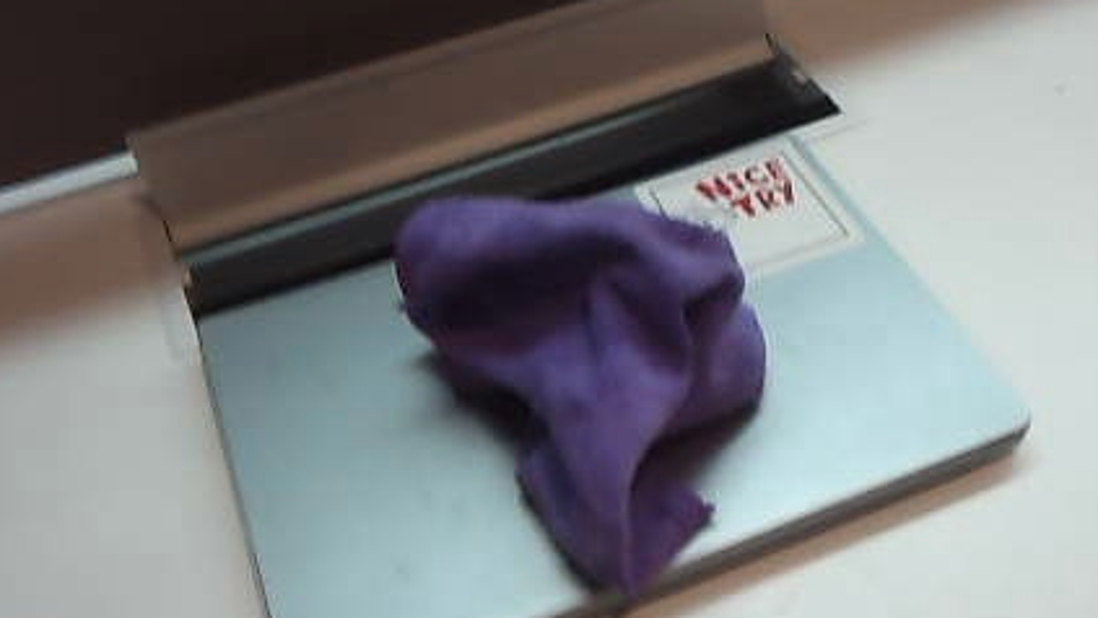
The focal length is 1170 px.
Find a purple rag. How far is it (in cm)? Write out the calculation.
Location: (600, 310)
Edge pixels: (526, 400), (735, 264)
Apparent size = sqrt((735 - 526)^2 + (400 - 264)^2) = 249 px
True size: about 9.7 cm
Distance from the camera = focal length * true size / apparent size = 1170 * 9.7 / 249 = 45.6 cm
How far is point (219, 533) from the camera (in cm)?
51.0
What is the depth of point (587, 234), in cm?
44.8
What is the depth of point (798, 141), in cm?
63.0
